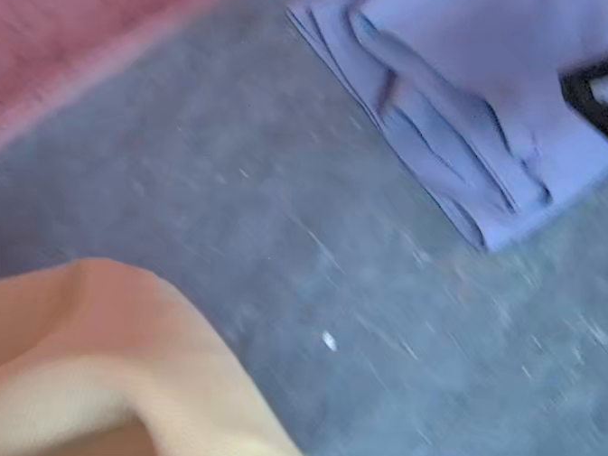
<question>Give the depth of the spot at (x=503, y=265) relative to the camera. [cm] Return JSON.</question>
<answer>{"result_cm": 42.5}</answer>
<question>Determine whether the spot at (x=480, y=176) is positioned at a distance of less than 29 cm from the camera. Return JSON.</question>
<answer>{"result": false}</answer>
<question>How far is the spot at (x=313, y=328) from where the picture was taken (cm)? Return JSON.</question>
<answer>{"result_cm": 41.3}</answer>
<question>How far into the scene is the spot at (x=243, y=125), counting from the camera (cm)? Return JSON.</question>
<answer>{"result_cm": 47.7}</answer>
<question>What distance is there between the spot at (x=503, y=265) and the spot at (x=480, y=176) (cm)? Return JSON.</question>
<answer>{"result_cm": 5.6}</answer>
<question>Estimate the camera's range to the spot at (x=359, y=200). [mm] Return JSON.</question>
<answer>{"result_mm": 448}</answer>
